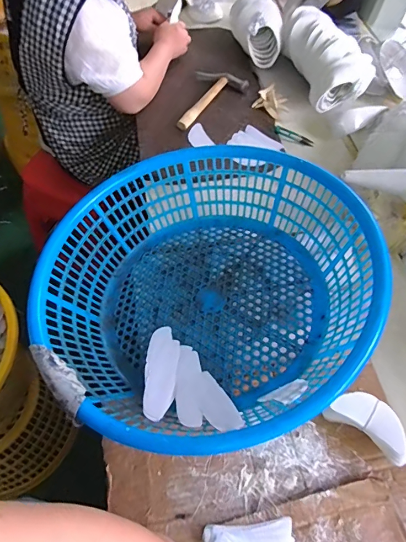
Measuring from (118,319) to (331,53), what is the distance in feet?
2.642

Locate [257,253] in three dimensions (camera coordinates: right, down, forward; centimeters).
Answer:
(10.3, -3.4, 73.3)

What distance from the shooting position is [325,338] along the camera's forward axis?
0.605 meters

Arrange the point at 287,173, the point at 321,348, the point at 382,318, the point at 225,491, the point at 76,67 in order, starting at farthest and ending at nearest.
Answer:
the point at 76,67 > the point at 287,173 > the point at 321,348 > the point at 225,491 > the point at 382,318

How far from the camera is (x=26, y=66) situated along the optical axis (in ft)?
2.974

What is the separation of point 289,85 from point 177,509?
99.8cm

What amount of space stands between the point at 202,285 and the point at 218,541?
38.3 cm

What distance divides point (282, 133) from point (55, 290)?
652mm

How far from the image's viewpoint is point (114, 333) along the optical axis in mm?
675

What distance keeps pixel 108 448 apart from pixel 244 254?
1.313ft

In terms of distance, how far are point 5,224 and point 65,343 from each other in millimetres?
1275

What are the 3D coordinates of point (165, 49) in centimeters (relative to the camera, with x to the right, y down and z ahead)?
(-10.0, -58.3, 102.2)

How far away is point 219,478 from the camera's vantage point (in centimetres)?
54.4

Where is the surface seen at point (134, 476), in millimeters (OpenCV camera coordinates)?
(-97, 290, 547)

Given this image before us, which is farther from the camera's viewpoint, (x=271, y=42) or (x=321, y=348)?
(x=271, y=42)

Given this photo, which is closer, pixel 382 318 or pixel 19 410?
pixel 382 318

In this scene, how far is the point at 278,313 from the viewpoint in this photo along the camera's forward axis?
65.3 centimetres

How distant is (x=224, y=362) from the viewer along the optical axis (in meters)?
0.617

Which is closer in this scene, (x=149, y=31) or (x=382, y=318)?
(x=382, y=318)

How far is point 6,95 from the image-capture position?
58.78 inches

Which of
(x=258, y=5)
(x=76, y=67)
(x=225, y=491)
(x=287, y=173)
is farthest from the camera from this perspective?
(x=258, y=5)

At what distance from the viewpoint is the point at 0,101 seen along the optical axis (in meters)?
1.590

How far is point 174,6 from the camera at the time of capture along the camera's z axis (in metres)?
1.047
